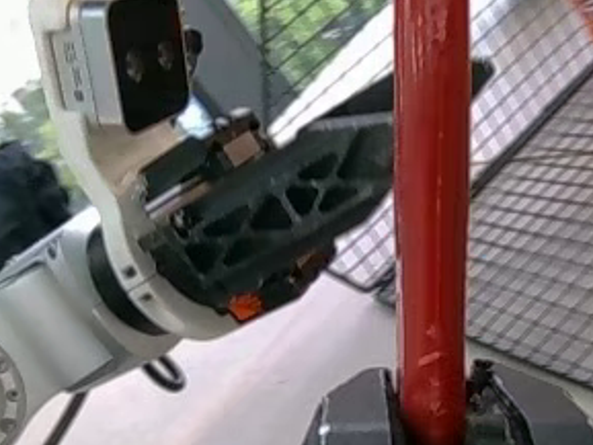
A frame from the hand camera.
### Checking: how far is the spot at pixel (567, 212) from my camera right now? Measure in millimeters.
Along the camera's viewing axis, the spot at pixel (567, 212) is 392 millimeters out.

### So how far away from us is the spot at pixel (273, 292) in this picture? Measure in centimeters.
Measured from the camera, the spot at pixel (273, 292) is 28.3 centimeters away.

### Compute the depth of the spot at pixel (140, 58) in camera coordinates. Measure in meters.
Looking through the camera, the spot at pixel (140, 58) is about 0.268 meters away.

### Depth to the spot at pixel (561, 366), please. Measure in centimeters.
The distance from the camera to the spot at pixel (561, 366) is 31.3 centimeters.

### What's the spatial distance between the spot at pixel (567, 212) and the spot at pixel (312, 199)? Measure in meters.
The actual distance between the spot at pixel (567, 212) and the spot at pixel (312, 199) is close to 0.192 meters.

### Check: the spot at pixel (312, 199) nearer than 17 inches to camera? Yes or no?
Yes

